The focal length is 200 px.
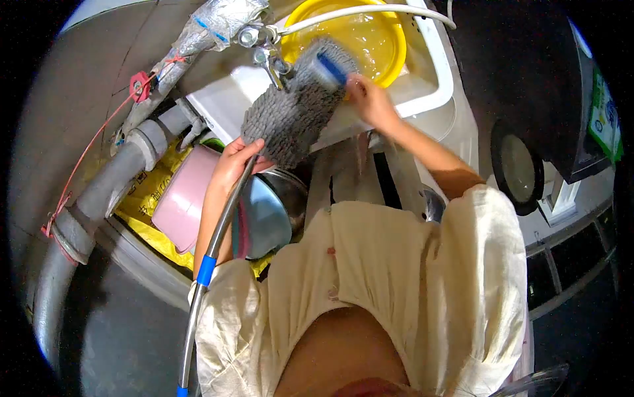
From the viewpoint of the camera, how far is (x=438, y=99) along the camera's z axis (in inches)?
13.46

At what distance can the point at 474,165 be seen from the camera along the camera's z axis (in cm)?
111.4

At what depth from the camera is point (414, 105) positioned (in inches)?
14.17

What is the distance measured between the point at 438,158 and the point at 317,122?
0.25 meters

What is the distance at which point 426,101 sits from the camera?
0.35 metres

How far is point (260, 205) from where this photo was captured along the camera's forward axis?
599mm

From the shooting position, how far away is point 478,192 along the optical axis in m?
0.20

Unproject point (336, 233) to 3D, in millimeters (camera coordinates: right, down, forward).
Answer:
(24, 38, 273)

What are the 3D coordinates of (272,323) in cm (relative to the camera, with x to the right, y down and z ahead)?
(-5.6, 14.2, 21.2)

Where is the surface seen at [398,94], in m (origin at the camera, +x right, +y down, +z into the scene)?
(0.224, -0.317, 0.484)

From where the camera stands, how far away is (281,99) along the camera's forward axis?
359mm

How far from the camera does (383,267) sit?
0.22m

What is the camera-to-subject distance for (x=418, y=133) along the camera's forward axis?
316 mm

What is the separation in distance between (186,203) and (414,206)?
1.991 ft
